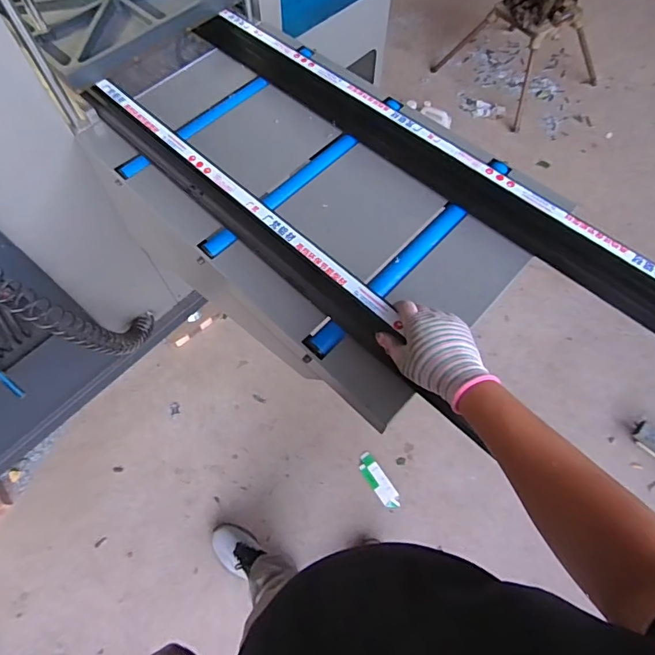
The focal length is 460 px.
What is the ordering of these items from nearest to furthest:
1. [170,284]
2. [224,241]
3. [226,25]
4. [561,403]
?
1. [224,241]
2. [226,25]
3. [170,284]
4. [561,403]

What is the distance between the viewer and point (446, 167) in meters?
0.77

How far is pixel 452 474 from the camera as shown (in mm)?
1547

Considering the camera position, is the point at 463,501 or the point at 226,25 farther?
the point at 463,501

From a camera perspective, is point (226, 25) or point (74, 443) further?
point (74, 443)

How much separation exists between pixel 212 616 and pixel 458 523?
76.6 cm

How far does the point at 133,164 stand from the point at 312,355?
0.51m

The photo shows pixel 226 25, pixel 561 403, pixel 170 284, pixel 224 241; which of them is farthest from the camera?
pixel 561 403

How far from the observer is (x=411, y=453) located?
1.58 meters

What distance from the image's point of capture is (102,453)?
1550 millimetres

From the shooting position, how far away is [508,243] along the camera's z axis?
30.07 inches

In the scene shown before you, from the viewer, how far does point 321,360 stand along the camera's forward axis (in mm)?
690

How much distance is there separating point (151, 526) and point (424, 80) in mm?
2252

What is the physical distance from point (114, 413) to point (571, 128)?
232.0 cm

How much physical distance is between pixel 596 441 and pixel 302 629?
5.032 feet

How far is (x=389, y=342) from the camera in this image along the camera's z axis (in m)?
0.63

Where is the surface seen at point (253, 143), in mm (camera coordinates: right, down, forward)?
(-142, -354, 844)

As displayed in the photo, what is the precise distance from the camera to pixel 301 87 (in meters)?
0.87

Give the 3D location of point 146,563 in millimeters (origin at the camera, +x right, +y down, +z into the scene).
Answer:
(-548, 702, 1453)

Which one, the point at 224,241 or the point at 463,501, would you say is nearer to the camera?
the point at 224,241

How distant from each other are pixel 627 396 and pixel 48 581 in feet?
6.43

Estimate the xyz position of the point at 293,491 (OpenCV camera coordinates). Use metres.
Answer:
(-0.112, 0.511, 1.523)

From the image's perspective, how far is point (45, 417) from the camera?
141.8 cm
